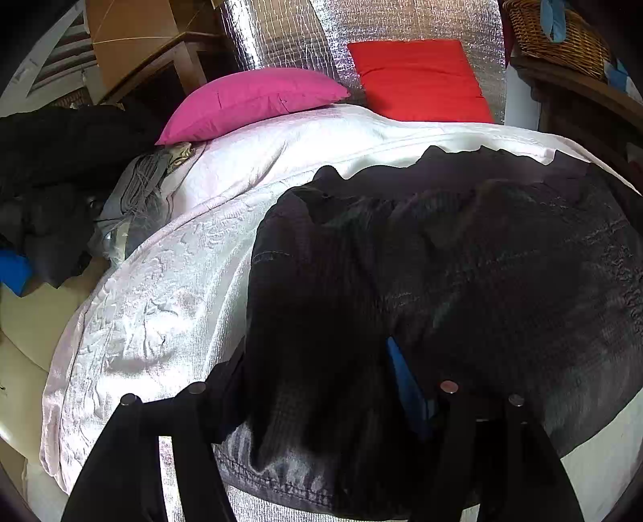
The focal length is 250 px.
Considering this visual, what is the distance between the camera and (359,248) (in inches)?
6.34

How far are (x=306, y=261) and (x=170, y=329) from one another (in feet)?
0.544

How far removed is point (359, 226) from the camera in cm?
17.4

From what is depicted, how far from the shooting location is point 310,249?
16.0 cm

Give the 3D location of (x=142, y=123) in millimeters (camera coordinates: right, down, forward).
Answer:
(-430, -367, 387)

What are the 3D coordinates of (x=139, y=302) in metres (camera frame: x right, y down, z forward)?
(-0.240, 0.036, 0.259)

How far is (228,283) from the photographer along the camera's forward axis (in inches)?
8.97

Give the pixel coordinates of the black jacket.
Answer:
(462, 273)

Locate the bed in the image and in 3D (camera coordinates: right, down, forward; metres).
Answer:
[161,305], at (-0.185, 0.035, 0.239)

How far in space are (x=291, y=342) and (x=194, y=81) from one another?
0.820 meters

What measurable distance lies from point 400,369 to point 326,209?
0.472 feet

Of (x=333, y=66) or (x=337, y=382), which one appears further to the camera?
(x=333, y=66)

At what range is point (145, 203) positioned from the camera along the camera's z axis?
15.18 inches

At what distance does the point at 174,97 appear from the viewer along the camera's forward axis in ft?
1.674

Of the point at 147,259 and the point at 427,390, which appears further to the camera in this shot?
the point at 147,259

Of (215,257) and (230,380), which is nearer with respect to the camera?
(230,380)

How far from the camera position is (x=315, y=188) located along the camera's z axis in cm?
22.7

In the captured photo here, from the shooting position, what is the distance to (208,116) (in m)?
0.371

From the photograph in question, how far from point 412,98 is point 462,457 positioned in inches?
29.42
